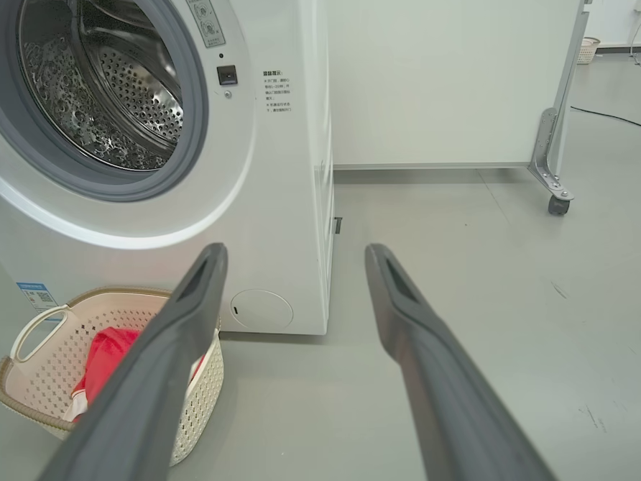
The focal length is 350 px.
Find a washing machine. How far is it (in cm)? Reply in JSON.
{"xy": [82, 104], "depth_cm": 74.8}
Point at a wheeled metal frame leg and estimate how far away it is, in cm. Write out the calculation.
Position in the image: (558, 205)
Endpoints: (540, 123), (557, 214)
Size in the image = √((557 − 540)² + (214 − 123)²) = 93 px
Physical size ≈ 24.5 cm
Depth = focal length × physical size ÷ size in the image = 350 × 24.5 ÷ 93 = 92.2 cm
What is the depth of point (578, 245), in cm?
77.4
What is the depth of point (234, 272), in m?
0.552
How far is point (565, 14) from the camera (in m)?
0.766
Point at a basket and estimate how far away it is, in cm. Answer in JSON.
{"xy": [34, 381], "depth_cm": 51.3}
